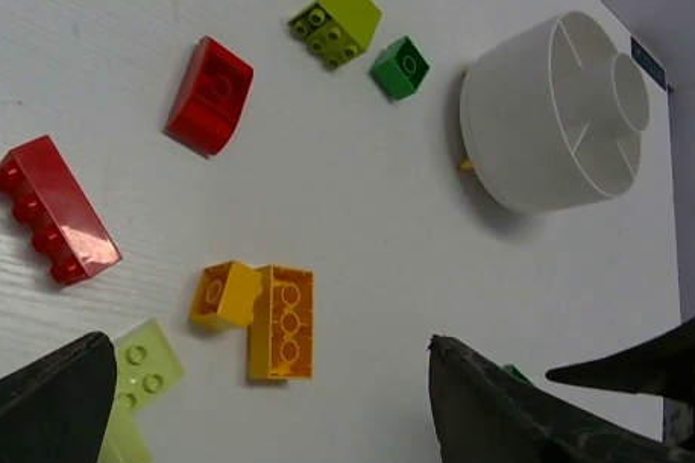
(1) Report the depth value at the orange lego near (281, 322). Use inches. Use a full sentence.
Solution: In camera coordinates, the orange lego near (281, 322) has a depth of 13.2in.
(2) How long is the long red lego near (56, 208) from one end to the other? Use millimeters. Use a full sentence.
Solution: From one end to the other, the long red lego near (56, 208) is roughly 64mm.
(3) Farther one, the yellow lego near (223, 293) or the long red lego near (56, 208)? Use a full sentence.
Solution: Seen from the camera, of the yellow lego near (223, 293) and the long red lego near (56, 208) the further one is the yellow lego.
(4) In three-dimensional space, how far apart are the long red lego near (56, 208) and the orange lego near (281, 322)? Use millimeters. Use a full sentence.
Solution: The Euclidean distance from the long red lego near (56, 208) to the orange lego near (281, 322) measures 136mm.
